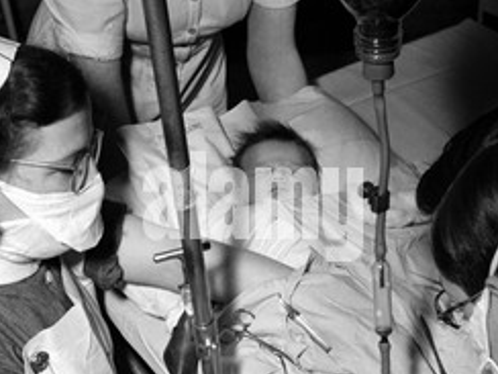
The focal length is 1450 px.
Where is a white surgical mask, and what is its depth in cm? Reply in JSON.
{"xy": [52, 221], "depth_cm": 162.9}
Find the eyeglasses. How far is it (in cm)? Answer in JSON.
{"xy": [76, 166], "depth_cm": 164.4}
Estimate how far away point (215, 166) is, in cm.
215.2
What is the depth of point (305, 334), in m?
1.776
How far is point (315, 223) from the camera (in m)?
2.069
